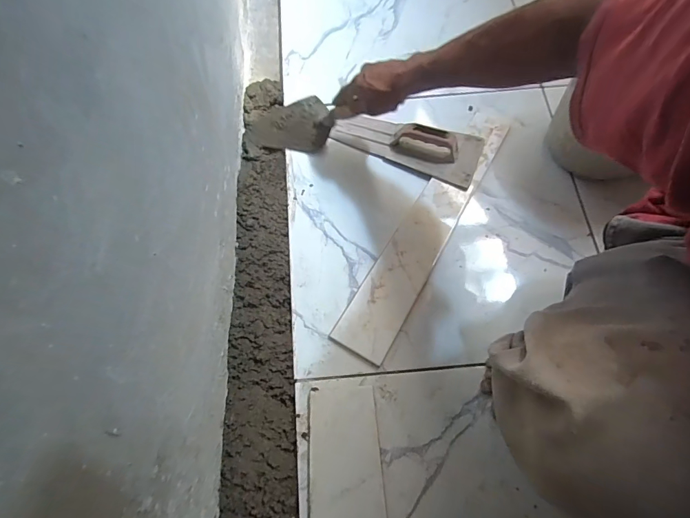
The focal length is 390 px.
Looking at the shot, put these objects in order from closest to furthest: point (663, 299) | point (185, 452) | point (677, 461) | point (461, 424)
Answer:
point (677, 461), point (663, 299), point (185, 452), point (461, 424)

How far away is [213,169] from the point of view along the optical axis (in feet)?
1.721

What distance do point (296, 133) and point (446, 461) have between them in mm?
581

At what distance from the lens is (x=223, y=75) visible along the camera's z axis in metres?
0.606

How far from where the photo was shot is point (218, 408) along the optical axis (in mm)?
506

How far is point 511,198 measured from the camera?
66.4 centimetres

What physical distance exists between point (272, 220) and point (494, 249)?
375 millimetres

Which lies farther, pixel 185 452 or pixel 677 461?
pixel 185 452

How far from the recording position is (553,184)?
0.668m

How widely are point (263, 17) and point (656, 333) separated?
93.0 centimetres

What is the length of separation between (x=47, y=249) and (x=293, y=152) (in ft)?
1.714

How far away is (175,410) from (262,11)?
855 millimetres

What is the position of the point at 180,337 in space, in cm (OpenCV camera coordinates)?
(-16.9, 8.0, 39.7)

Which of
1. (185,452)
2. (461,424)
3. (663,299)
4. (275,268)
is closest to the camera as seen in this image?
(663,299)

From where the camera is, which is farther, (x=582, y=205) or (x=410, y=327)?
(x=582, y=205)

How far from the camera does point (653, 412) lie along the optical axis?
199mm

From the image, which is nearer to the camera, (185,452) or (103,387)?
(103,387)

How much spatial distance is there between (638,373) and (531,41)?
0.330m

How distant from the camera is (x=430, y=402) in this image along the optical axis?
0.554 meters

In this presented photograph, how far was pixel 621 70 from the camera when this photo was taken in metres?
0.271

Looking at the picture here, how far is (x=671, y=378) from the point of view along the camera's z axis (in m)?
0.209

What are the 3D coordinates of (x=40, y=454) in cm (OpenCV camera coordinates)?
(-17.0, 10.9, 21.6)

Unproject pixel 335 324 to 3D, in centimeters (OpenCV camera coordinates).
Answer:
(-1.5, 10.1, 59.4)
